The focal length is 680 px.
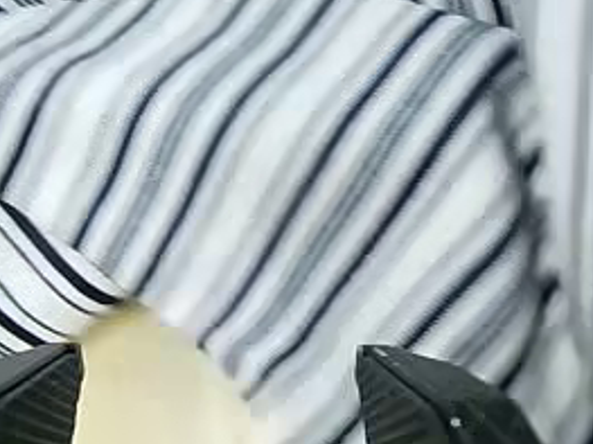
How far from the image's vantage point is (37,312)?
6.21 inches

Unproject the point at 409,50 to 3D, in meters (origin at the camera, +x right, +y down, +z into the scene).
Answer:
(0.022, -0.034, 0.148)

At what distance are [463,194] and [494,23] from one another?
3.8 centimetres

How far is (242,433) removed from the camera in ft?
0.448

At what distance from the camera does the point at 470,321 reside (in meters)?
0.129

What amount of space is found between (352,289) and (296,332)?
1.4 cm

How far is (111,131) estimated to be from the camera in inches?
6.22

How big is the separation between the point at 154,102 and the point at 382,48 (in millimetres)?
51

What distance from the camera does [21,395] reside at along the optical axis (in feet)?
0.239

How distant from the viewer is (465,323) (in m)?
0.129

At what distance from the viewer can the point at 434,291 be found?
13.2 centimetres

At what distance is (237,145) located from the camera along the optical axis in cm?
14.7

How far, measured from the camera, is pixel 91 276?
0.509ft

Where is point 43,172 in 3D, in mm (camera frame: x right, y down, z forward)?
(-60, -12, 161)

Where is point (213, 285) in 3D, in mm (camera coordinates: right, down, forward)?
(-18, 13, 144)

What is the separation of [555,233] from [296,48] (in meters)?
0.067

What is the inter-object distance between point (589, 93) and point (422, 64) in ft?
0.102
